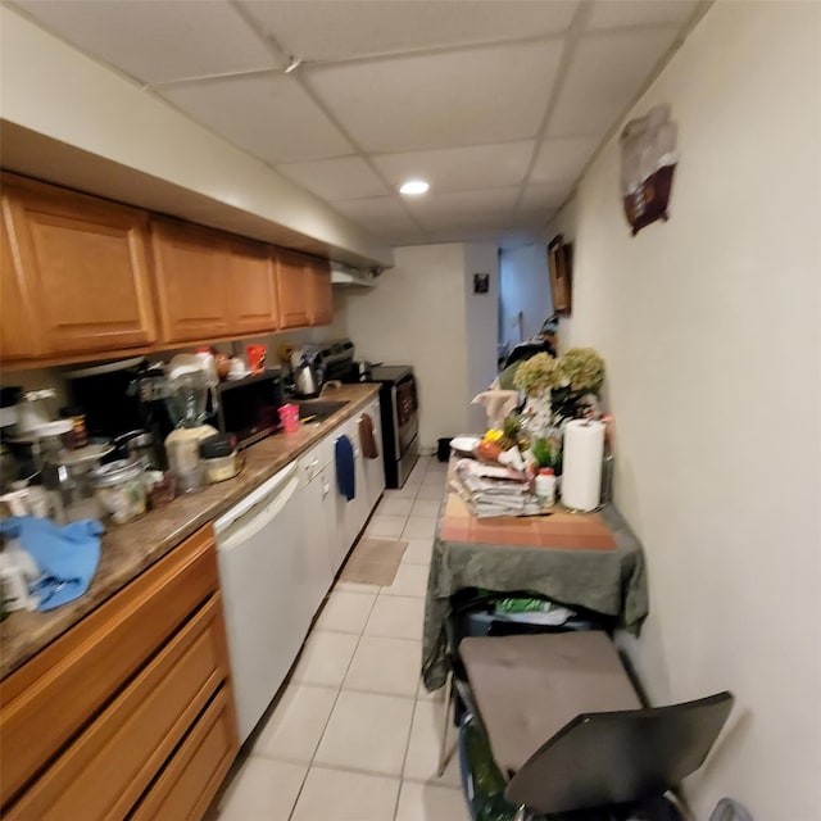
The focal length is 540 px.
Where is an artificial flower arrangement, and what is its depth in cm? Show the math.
Pixel: (557, 398)
Edges: (534, 458), (577, 348)
Apparent size = sqrt((577 - 534)^2 + (458 - 348)^2) = 118 px
True size: about 40.3 cm
Depth = focal length * true size / apparent size = 540 * 40.3 / 118 = 184.4 cm
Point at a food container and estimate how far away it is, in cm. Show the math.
Pixel: (121, 489)
Edges: (113, 462), (130, 521)
Apparent size = sqrt((130 - 113)^2 + (521 - 462)^2) = 61 px
True size: about 15.9 cm
Depth = focal length * true size / apparent size = 540 * 15.9 / 61 = 140.8 cm
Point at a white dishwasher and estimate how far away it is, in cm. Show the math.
Pixel: (263, 592)
Edges: (240, 743), (276, 473)
Apparent size = sqrt((276 - 240)^2 + (743 - 473)^2) = 272 px
True size: about 83.7 cm
Depth = focal length * true size / apparent size = 540 * 83.7 / 272 = 166.2 cm
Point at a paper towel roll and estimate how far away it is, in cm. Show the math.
Pixel: (583, 465)
Edges: (579, 509), (585, 420)
Apparent size = sqrt((585 - 579)^2 + (509 - 420)^2) = 89 px
True size: about 27.6 cm
Depth = focal length * true size / apparent size = 540 * 27.6 / 89 = 167.5 cm
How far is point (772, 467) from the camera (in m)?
0.95
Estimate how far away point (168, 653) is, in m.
1.29
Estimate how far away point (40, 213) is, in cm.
129.2
